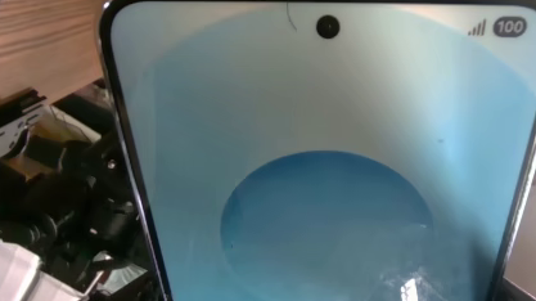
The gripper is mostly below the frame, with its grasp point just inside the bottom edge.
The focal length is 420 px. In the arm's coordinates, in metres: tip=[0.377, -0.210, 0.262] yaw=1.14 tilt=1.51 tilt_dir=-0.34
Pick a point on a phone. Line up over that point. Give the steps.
Phone: pixel (334, 109)
Spot straight below the gripper: left of the image
Error right in the image ~ 0.037 m
Error up in the image ~ 0.010 m
Image right, in the arm's axes = (cos(yaw), sin(yaw)) = (cos(1.14), sin(1.14)) = (0.418, 0.909)
Image up, in the arm's axes = (-sin(yaw), cos(yaw)) = (-0.909, 0.418)
Move = error right * image right + error up * image up = 0.037 * (0.418, 0.909) + 0.010 * (-0.909, 0.418) = (0.006, 0.038) m
New position = tip + move = (0.377, -0.210) + (0.006, 0.038) = (0.383, -0.172) m
Length of the move = sqrt(0.006**2 + 0.038**2) = 0.038 m
Lined up already (within 0.02 m)? 0.038 >= 0.02, so no
